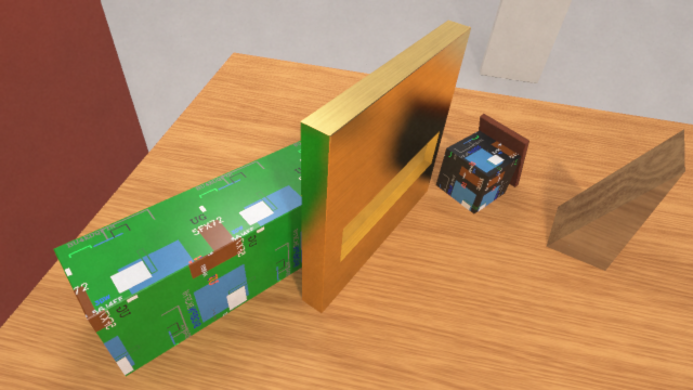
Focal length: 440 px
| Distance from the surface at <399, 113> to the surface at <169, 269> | 199 mm |
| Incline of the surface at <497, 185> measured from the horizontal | 90° |
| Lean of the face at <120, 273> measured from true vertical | 90° |
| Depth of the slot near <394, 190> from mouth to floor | 9 mm |
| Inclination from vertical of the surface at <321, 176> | 0° |
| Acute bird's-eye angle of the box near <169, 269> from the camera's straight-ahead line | 46° |
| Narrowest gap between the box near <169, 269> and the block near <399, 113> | 5 mm |
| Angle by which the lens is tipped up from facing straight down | 46° |
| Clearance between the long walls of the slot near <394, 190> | 42 mm |
